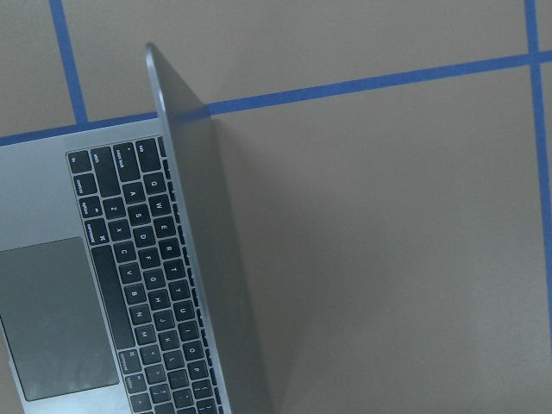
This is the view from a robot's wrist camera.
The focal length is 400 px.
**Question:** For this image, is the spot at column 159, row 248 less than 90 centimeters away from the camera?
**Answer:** Yes.

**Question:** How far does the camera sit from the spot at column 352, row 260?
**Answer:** From where the picture was taken, the spot at column 352, row 260 is about 36.9 centimeters away.

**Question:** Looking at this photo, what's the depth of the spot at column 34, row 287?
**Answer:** The distance from the camera to the spot at column 34, row 287 is 34.3 centimeters.

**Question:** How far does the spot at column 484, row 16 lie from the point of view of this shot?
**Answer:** From where the picture was taken, the spot at column 484, row 16 is about 34.8 centimeters away.

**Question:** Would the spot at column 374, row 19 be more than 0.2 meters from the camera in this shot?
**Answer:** Yes.

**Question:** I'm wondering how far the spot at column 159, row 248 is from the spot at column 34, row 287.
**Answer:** The Euclidean distance from the spot at column 34, row 287 to the spot at column 159, row 248 measures 11.3 centimeters.

